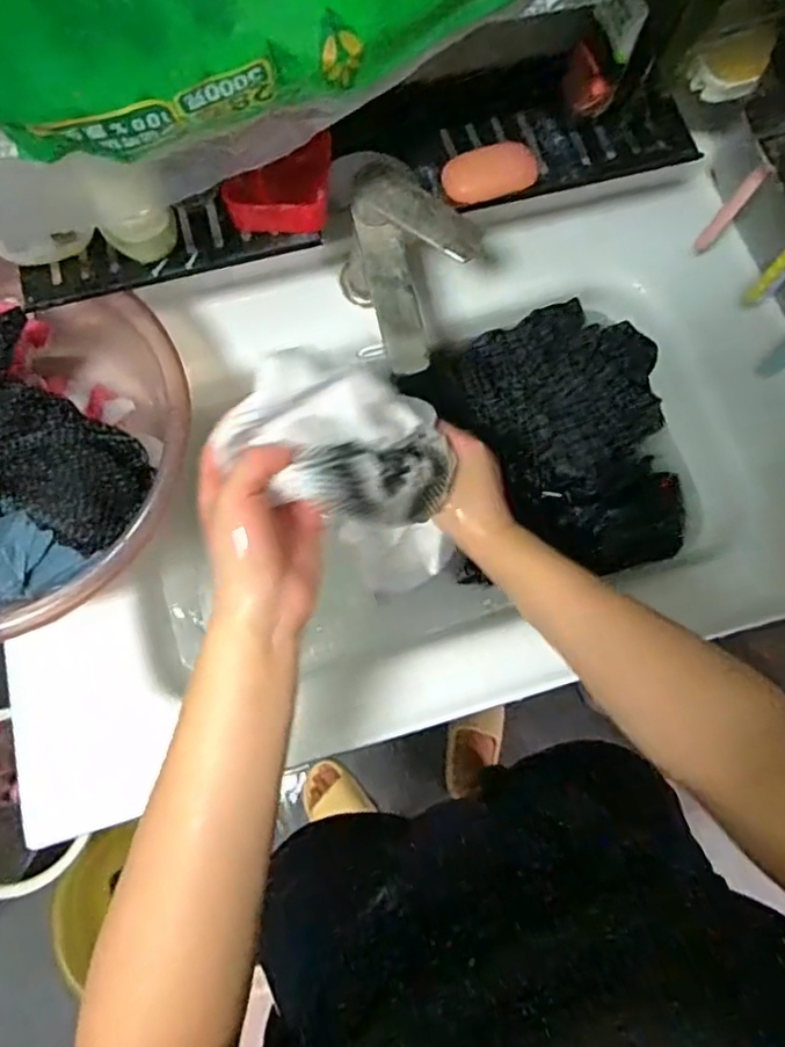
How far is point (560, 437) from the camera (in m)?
0.697
